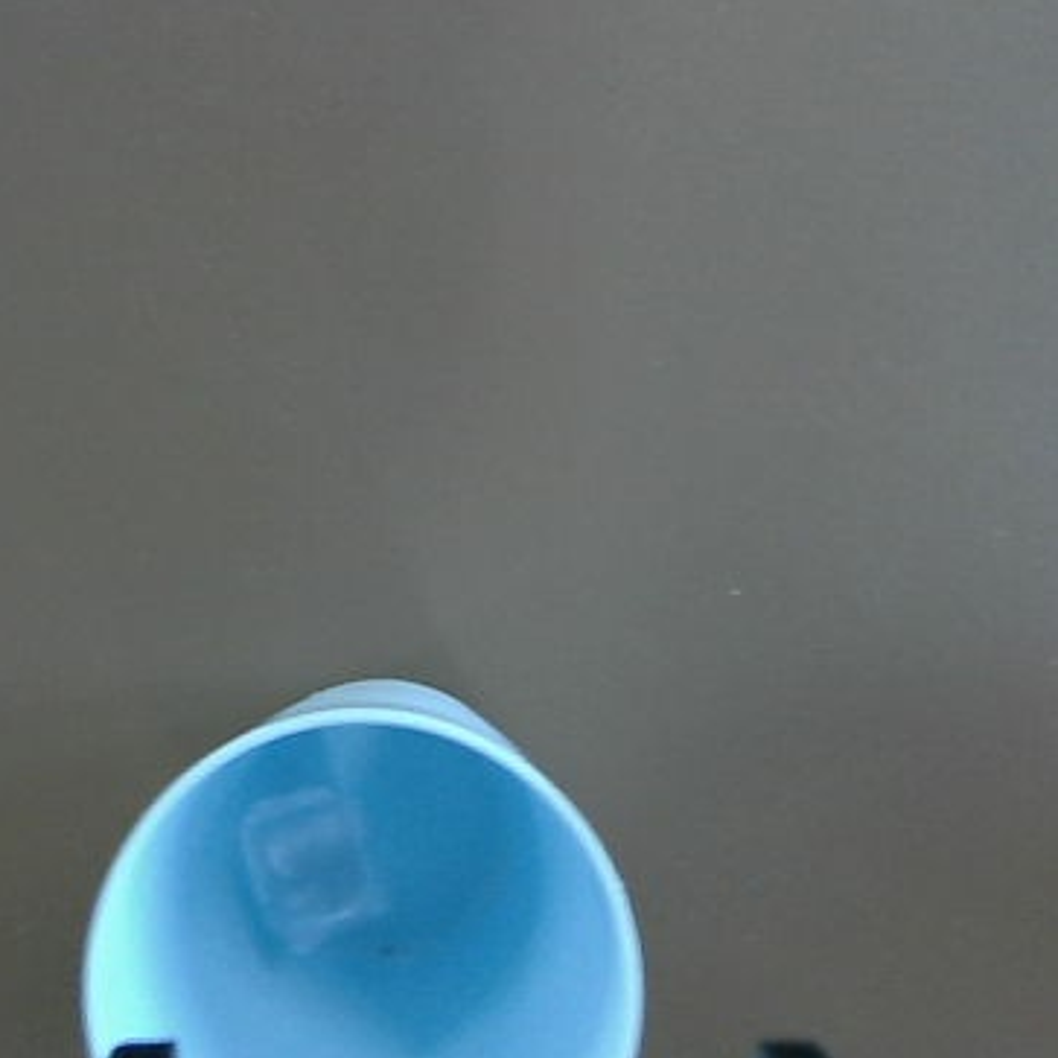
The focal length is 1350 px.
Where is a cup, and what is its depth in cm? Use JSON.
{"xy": [365, 884], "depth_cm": 26.2}
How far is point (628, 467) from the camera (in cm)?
27.4
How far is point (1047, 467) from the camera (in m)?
0.273
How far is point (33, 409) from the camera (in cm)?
27.7
